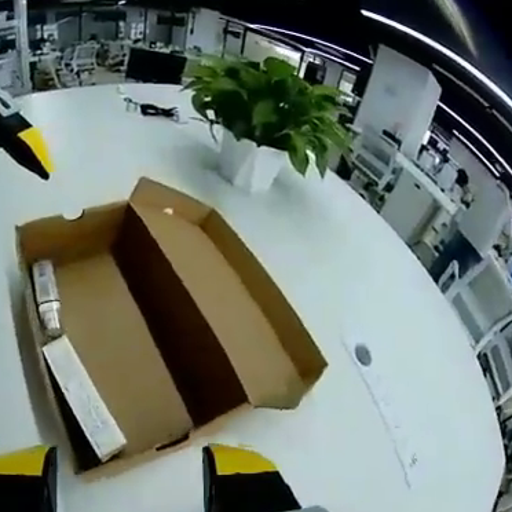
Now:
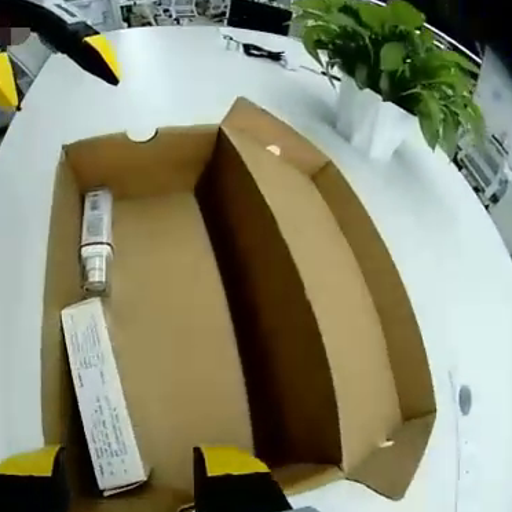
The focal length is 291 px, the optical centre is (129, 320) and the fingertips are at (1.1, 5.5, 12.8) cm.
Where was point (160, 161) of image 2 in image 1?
[86, 232]
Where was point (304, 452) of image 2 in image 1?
[224, 404]
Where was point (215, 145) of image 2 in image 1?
[125, 214]
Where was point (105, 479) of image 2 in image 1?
[101, 449]
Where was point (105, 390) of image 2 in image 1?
[85, 392]
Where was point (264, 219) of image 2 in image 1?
[166, 266]
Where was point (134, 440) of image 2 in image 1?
[112, 418]
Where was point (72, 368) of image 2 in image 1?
[59, 382]
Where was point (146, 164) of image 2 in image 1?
[76, 235]
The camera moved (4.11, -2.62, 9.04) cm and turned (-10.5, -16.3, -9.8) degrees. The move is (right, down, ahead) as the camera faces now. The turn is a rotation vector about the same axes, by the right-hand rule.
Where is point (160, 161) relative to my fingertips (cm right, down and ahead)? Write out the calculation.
Same point in image 1: (86, 232)
Lens distortion: too large to triangulate
Depth ≈ 25.8 cm
Right of the camera ≈ 3.1 cm
Down from the camera ≈ -15.9 cm
Offset = (right, down, depth) - fingertips = (3.1, -15.9, 25.8) - (1.1, 5.5, 12.8) = (2.0, -21.4, 13.0) cm
Is that point where the fingertips would close? no
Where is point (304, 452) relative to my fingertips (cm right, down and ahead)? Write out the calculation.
Same point in image 1: (224, 404)
Lens distortion: too large to triangulate
Depth ≈ 14.2 cm
Right of the camera ≈ 10.8 cm
Down from the camera ≈ 8.1 cm
Offset = (right, down, depth) - fingertips = (10.8, 8.1, 14.2) - (1.1, 5.5, 12.8) = (9.7, 2.6, 1.4) cm
Is that point where the fingertips would close? no
